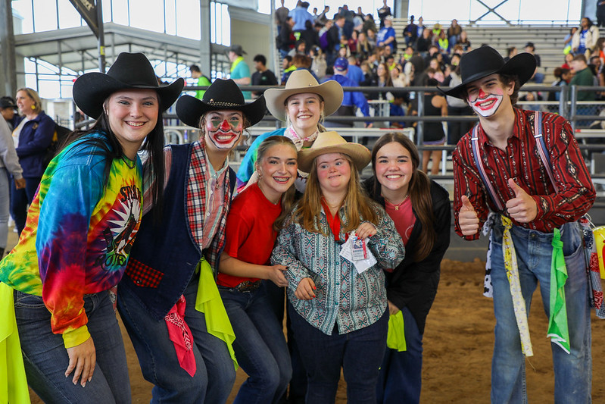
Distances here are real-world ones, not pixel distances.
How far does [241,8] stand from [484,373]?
23065mm

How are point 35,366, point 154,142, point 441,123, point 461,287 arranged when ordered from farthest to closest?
point 441,123, point 461,287, point 154,142, point 35,366

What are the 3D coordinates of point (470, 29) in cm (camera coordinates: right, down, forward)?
(638, -653, 1984)

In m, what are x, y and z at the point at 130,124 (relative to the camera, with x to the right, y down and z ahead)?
(-0.72, -0.33, 2.20)

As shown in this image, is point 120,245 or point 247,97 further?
point 247,97

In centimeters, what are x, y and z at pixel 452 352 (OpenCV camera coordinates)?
(123, 123, 428)

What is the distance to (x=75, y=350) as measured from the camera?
196 cm

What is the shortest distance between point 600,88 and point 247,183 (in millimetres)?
5462

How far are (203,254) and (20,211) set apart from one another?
16.9ft

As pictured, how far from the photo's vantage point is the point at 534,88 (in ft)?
21.4

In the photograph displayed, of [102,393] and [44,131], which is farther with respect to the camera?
[44,131]

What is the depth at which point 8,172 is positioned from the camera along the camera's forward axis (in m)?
5.74

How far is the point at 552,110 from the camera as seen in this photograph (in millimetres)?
9586

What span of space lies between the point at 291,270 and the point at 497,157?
121 centimetres

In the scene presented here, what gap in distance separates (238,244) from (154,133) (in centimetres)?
76

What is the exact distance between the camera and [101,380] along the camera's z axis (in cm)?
206

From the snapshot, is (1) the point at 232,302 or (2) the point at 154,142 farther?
(1) the point at 232,302

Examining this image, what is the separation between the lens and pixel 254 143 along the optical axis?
3.58 m

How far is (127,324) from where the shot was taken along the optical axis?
8.28 feet

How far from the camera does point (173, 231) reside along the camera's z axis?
251cm

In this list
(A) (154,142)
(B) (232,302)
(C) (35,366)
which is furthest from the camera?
(B) (232,302)

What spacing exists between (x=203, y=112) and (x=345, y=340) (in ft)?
4.66

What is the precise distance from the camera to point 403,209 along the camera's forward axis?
10.00 ft
